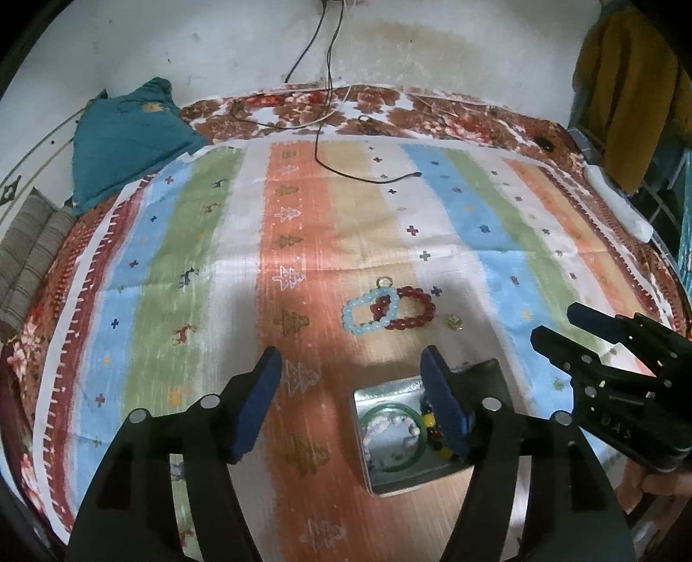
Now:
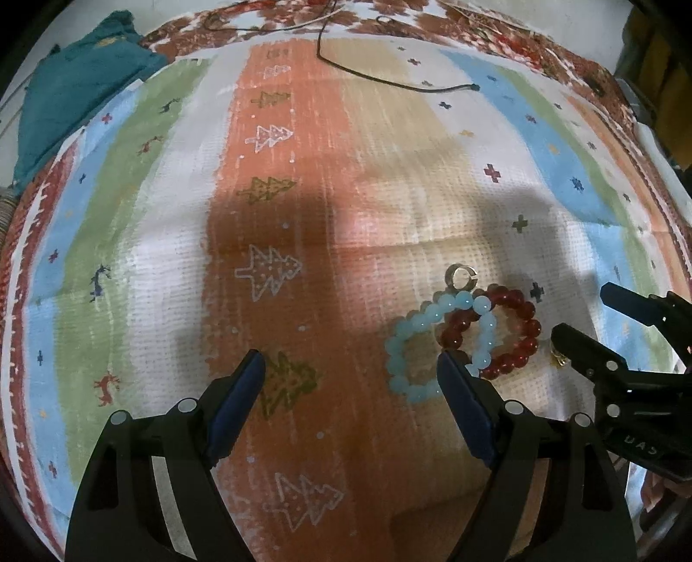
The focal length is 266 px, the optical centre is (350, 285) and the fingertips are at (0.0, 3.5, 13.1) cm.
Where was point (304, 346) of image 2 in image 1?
[305, 309]
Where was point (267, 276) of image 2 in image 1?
[288, 280]
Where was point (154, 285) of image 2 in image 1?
[227, 280]
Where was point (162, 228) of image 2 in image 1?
[234, 254]
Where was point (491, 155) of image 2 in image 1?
[414, 219]
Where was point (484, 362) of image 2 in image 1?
[394, 319]
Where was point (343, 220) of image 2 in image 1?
[325, 256]
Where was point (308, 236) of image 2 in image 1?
[308, 263]
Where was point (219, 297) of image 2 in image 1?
[264, 287]
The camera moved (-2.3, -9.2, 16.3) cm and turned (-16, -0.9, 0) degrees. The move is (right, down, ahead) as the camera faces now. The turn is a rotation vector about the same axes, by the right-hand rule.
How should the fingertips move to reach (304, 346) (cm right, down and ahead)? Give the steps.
Same point in image 1: (305, 309)
Lens distortion: small
Without the rotation = (305, 309) rotated by (16, 0.9, 0) degrees = (309, 234)
Disparity in y = 234 - 346 = -112 px
Pixels from centre = 234 - 285 = -51 px
Depth = (focal length * move down - pixels from centre * move ahead) / disparity = (266 * (-9.2) - (-51) * 16.3) / (-112) = (-2447.2 - (-831.3)) / (-112) = -1615.9 / (-112) = 14.4 cm
Right of the camera = (x - centre x) * depth / focal length = (304 - 350) * 14.4 / 266 = -2.5 cm
Down from the camera = (y - centre y) * depth / focal length = (346 - 285) * 14.4 / 266 = 3.3 cm
Offset = (right, down, depth) - fingertips = (-2.5, 3.3, 14.4) - (0.0, 3.5, 13.1) = (-2.5, -0.2, 1.3) cm
Between the fingers? maybe
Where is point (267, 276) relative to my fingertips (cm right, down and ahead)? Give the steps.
Same point in image 1: (288, 280)
Lens distortion: small
Without the rotation = (288, 280) rotated by (16, 0.9, 0) degrees = (290, 203)
Disparity in y = 203 - 276 = -73 px
Pixels from centre = 203 - 285 = -82 px
Depth = (focal length * move down - pixels from centre * move ahead) / disparity = (266 * (-9.2) - (-82) * 16.3) / (-73) = (-2447.2 - (-1336.6)) / (-73) = -1110.6 / (-73) = 15.2 cm
Right of the camera ~ -4.9 cm
Down from the camera ~ -0.5 cm
Offset = (right, down, depth) - fingertips = (-4.9, -0.5, 15.2) - (0.0, 3.5, 13.1) = (-4.9, -4.0, 2.1) cm
Between the fingers? no
